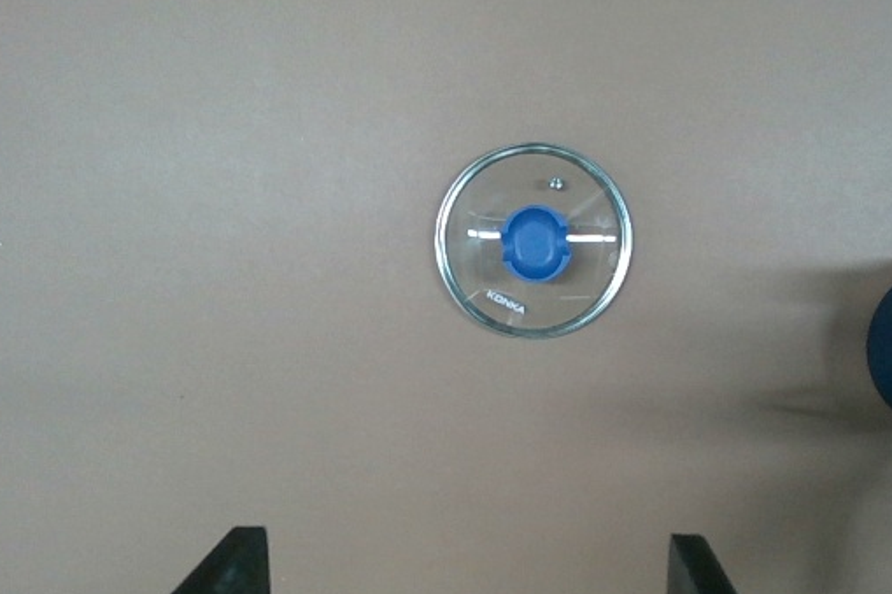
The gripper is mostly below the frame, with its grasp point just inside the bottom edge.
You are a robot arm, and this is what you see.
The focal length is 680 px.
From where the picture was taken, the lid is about 551 mm away.
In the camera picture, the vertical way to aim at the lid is up.
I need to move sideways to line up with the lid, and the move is 26 mm to the right.
